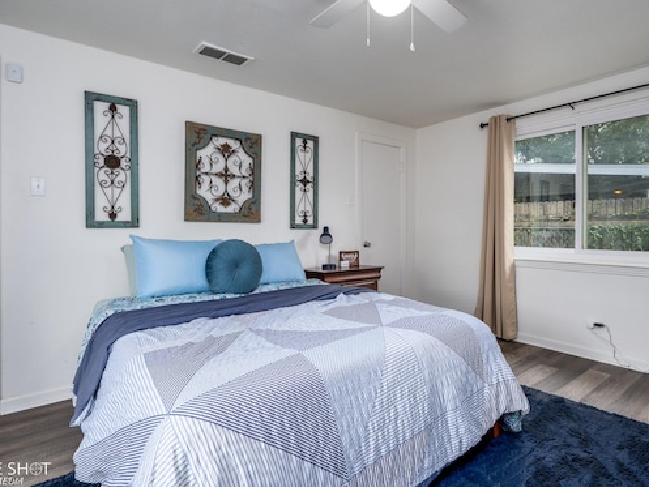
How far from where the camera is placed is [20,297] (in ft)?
8.52

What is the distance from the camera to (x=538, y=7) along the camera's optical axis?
1.96 metres

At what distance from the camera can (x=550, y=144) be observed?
3.38 metres

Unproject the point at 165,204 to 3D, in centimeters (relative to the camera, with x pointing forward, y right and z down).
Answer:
(304, -121, -31)

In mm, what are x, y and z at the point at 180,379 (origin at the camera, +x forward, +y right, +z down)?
(1246, -439, 420)

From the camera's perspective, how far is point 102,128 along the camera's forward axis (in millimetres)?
2766

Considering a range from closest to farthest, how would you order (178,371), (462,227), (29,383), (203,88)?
(178,371) → (29,383) → (203,88) → (462,227)

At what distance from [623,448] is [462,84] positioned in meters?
2.75

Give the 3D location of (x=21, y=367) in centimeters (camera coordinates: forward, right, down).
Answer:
(262, -188, 77)

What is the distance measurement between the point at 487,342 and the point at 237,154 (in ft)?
8.14

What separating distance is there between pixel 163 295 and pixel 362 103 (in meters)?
2.51

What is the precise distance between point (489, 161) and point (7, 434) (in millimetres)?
4113

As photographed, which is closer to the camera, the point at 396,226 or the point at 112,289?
the point at 112,289

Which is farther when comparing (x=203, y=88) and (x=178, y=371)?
(x=203, y=88)

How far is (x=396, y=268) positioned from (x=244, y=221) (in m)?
1.99

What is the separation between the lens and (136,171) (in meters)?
2.90

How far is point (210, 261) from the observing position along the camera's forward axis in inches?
103

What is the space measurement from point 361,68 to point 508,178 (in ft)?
5.87

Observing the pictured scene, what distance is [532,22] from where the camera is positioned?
6.94 feet

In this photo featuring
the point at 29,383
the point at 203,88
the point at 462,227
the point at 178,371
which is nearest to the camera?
the point at 178,371

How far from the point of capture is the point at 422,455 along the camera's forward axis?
1.53 metres

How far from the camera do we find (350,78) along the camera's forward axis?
10.1ft

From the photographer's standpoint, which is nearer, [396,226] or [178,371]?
[178,371]
